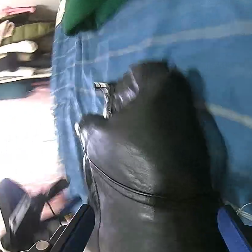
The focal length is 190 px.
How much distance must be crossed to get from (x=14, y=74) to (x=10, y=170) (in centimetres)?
109.2

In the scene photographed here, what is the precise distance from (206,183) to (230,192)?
0.89 inches

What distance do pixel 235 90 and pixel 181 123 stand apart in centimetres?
4.7

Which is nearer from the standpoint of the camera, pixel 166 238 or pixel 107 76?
pixel 166 238

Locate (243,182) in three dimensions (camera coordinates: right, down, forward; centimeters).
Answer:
(8.4, 3.9, 11.2)

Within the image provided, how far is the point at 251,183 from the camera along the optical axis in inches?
4.17

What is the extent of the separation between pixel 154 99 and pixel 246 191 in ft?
0.322

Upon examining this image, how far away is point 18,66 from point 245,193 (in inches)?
72.48

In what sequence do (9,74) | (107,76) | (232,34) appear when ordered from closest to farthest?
(232,34), (107,76), (9,74)

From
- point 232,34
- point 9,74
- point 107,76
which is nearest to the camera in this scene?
point 232,34

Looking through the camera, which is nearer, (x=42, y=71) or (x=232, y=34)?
(x=232, y=34)

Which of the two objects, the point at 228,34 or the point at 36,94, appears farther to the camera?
the point at 36,94

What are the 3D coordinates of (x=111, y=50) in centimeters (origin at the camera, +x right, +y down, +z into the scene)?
(-2.7, -12.4, 29.3)

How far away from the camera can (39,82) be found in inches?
66.44

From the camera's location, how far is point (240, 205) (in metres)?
0.114

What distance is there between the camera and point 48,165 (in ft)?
6.913

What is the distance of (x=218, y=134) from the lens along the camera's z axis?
130 mm

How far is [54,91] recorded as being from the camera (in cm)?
87.7

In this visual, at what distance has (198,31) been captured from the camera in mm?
135

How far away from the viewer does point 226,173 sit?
0.414ft

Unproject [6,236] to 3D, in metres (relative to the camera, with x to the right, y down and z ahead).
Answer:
(-0.257, 0.203, 0.276)

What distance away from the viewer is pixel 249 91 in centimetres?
10.2
